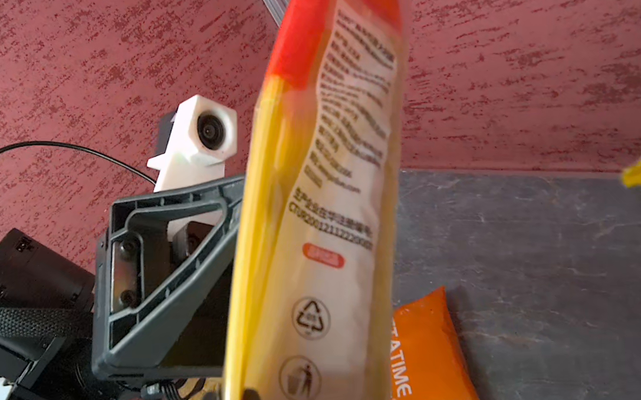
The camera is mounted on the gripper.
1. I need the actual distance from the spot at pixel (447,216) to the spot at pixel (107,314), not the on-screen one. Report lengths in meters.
roughly 0.627 m
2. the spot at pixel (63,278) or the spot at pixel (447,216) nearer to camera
the spot at pixel (63,278)
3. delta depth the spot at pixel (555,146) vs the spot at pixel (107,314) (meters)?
roughly 0.523 m
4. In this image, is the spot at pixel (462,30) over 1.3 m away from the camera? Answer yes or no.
no
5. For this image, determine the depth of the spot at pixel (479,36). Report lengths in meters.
roughly 0.603 m
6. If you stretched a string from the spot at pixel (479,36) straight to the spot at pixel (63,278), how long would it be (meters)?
roughly 0.589 m
